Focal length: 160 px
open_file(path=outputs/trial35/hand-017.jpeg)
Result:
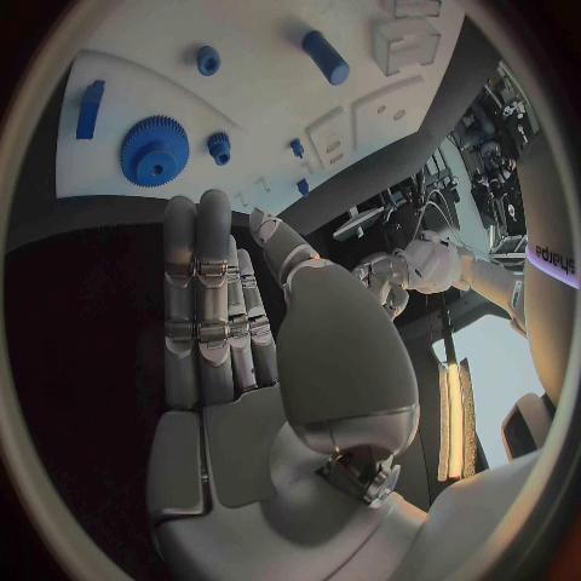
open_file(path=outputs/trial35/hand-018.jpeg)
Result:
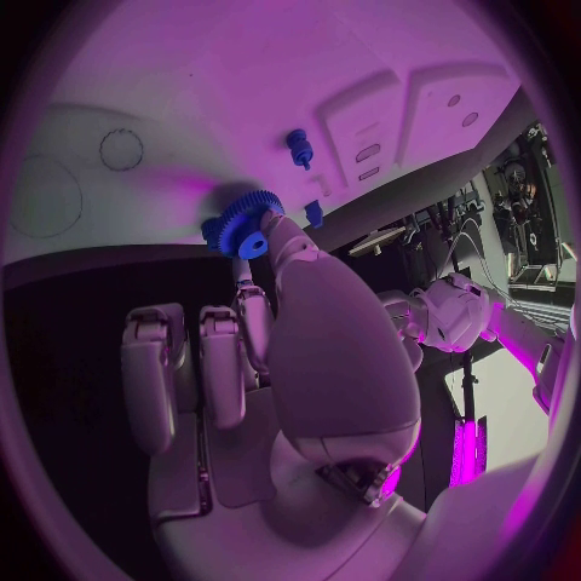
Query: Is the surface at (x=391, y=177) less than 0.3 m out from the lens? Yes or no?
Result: yes
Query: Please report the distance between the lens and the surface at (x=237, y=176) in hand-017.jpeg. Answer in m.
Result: It's 0.194 m away.
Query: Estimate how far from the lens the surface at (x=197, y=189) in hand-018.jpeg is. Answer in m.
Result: About 0.098 m from the camera.
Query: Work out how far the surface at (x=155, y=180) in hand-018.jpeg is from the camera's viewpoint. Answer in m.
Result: Depth: 0.071 m.
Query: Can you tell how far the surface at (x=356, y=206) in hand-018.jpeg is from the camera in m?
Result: Looks like 0.255 m.
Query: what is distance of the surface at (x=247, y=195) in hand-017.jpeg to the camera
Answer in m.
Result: The camera is 0.252 m from the surface at (x=247, y=195) in hand-017.jpeg.
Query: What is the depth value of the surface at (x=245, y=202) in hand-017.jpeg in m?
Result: 0.264 m or so.
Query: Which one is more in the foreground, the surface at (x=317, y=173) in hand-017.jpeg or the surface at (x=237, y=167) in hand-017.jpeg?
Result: Going with the surface at (x=237, y=167) in hand-017.jpeg.
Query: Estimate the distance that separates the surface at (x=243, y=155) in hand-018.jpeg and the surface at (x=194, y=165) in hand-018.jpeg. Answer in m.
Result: About 0.032 m.
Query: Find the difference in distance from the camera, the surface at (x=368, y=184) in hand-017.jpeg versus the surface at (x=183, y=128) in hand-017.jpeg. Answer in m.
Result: 0.356 m.
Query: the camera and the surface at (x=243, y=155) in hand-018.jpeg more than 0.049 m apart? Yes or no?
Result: yes
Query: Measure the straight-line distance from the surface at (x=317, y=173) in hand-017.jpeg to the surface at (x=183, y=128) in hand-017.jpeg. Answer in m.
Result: I get 0.250 m.
